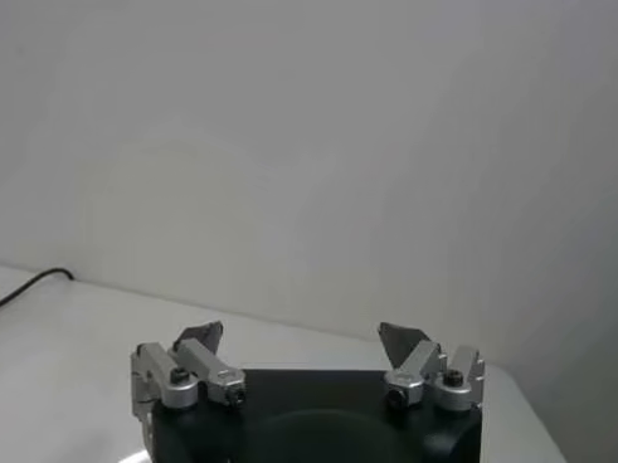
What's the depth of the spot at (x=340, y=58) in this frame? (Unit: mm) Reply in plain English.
The distance between the lens and the spot at (x=340, y=58) is 490 mm.
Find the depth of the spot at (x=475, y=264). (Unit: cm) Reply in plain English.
The spot at (x=475, y=264) is at a depth of 51.4 cm.
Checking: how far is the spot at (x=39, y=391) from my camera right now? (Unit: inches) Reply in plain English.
In camera coordinates, the spot at (x=39, y=391) has a depth of 13.9 in.
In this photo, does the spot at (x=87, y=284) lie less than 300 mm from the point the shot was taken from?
No.
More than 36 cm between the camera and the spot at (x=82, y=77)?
Yes.
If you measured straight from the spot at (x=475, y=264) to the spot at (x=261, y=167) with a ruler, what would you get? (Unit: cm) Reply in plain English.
A straight line from the spot at (x=475, y=264) to the spot at (x=261, y=167) would be 29.1 cm long.
